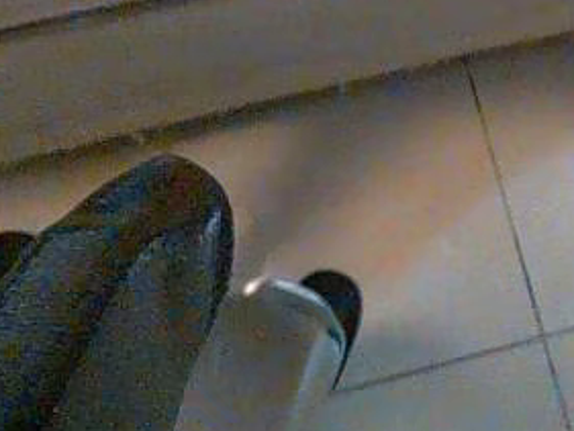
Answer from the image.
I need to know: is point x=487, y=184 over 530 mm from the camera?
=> yes
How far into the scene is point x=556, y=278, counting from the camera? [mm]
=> around 680 mm
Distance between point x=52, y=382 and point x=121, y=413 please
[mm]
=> around 11 mm
